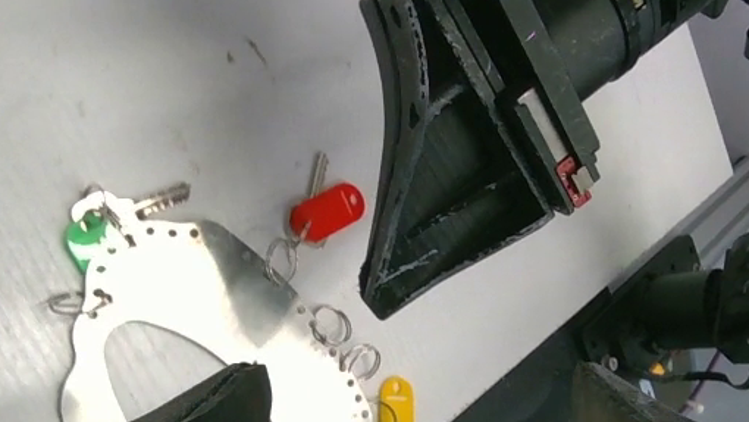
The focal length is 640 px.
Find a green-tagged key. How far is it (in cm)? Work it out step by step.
Location: (88, 230)
Edge pixels: (72, 256), (99, 214)
Apparent size = √((99 - 72)² + (256 - 214)²) = 50 px
Real size ≈ 2.1 cm
Distance = focal length × real size / apparent size = 640 × 2.1 / 50 = 26.9 cm
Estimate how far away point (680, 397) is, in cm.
55.6
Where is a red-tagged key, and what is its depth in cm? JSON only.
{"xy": [326, 212], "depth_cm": 33.7}
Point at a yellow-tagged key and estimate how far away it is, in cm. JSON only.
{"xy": [395, 416], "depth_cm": 35.2}
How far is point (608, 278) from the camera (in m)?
0.50
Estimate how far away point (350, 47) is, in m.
0.37
